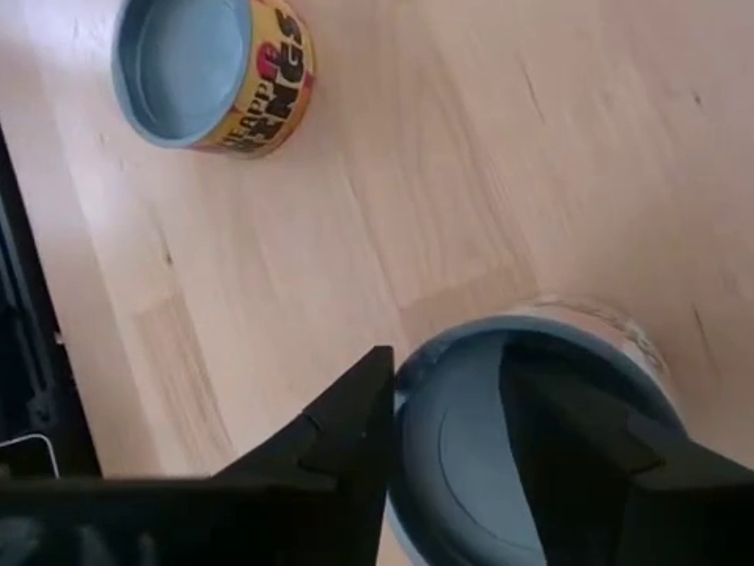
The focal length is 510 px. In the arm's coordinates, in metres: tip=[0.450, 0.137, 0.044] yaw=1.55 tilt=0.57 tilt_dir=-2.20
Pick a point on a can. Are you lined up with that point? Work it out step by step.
Can: at (214, 55)
Spot straight below the gripper: (459, 367)
Gap right in the image ≈ -0.092 m
Gap up in the image ≈ 0.088 m
Image right, in the arm's axes = (cos(yaw), sin(yaw)) = (cos(1.55), sin(1.55)) = (0.021, 1.000)
Image up, in the arm's axes = (-sin(yaw), cos(yaw)) = (-1.000, 0.021)
Move = gap right × image right + gap up × image up = -0.092 × (0.021, 1.000) + 0.088 × (-1.000, 0.021) = (-0.090, -0.090) m
Target = tip + move = (0.450, 0.137) + (-0.090, -0.090) = (0.360, 0.047) m
Length of the move = √((-0.090)² + (-0.090)²) = 0.127 m
Lined up (within 0.02 m)? 0.127 ≥ 0.02, so no
